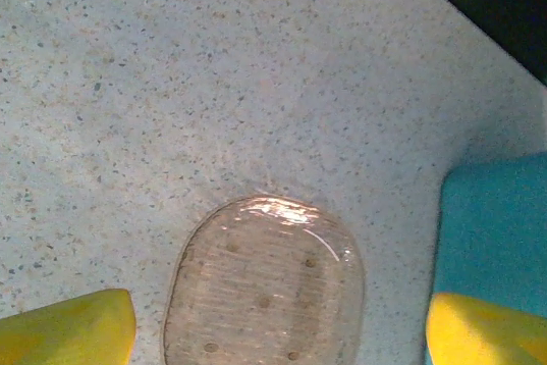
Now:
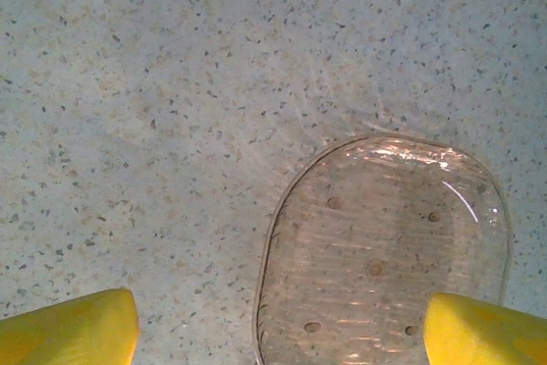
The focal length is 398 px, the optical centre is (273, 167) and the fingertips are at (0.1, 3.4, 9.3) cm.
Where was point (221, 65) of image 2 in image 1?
[153, 142]
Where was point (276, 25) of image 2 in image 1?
[194, 118]
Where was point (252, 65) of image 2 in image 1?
[175, 143]
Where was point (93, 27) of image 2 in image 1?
[64, 109]
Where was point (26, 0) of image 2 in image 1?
[19, 89]
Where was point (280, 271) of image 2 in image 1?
[186, 298]
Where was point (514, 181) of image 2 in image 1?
[372, 240]
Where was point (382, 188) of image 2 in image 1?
[269, 238]
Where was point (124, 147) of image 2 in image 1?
[75, 194]
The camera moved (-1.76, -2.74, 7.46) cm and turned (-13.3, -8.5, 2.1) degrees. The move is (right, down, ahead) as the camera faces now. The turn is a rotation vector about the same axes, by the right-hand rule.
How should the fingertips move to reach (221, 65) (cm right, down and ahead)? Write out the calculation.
Match in image 1: (153, 142)
Lens distortion: small
Corrected for the turn = (153, 142) rotated by (13.3, 8.5, -2.1) degrees = (209, 52)
Disparity in y = 52 - 65 = -13 px
Pixels from centre = 52 - 167 = -115 px
Depth = (focal length * move down - pixels from centre * move ahead) / disparity = (398 * (-2.74) - (-115) * 7.46) / (-13) = (-1090.52 - (-857.9)) / (-13) = -232.62 / (-13) = 17.9 cm
Right of the camera = (x - centre x) * depth / focal length = (221 - 273) * 17.9 / 398 = -2.3 cm
Down from the camera = (y - centre y) * depth / focal length = (65 - 167) * 17.9 / 398 = -4.6 cm
Offset = (right, down, depth) - fingertips = (-2.3, -4.6, 17.9) - (0.1, 3.4, 9.3) = (-2.4, -8.0, 8.6) cm
Would closing now pinch that exact spot? no
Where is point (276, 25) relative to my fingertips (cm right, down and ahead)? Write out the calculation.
Match in image 1: (194, 118)
Lens distortion: small
Corrected for the turn = (194, 118) rotated by (13.3, 8.5, -2.1) degrees = (248, 23)
Disparity in x = 248 - 276 = -28 px
Pixels from centre = 248 - 273 = -25 px
Depth = (focal length * move right - pixels from centre * move ahead) / disparity = (398 * (-1.76) - (-25) * 7.46) / (-28) = (-700.48 - (-186.5)) / (-28) = -513.98 / (-28) = 18.4 cm
Right of the camera = (x - centre x) * depth / focal length = (276 - 273) * 18.4 / 398 = 0.1 cm
Down from the camera = (y - centre y) * depth / focal length = (25 - 167) * 18.4 / 398 = -6.6 cm
Offset = (right, down, depth) - fingertips = (0.1, -6.6, 18.4) - (0.1, 3.4, 9.3) = (0.0, -10.0, 9.1) cm
Would closing now pinch that exact spot? no
